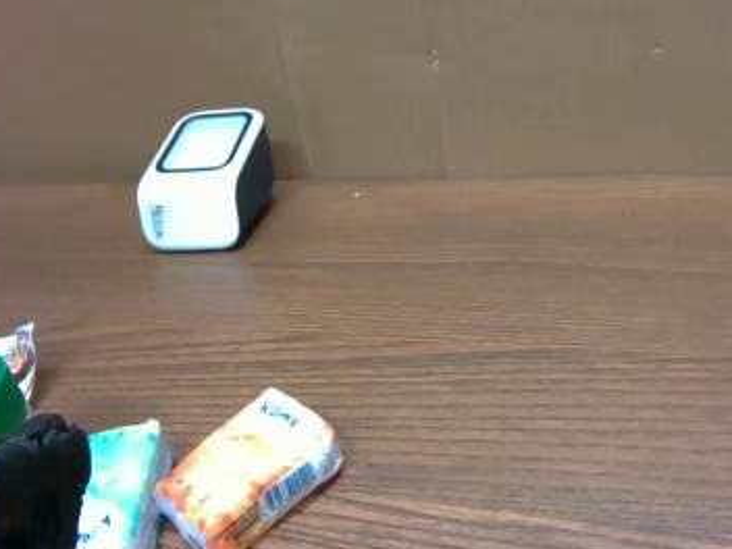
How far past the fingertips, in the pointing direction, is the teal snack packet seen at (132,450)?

6.8 inches forward.

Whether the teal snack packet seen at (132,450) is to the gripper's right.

No

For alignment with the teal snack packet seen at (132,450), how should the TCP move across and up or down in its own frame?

5.8 inches left; 6.7 inches down.

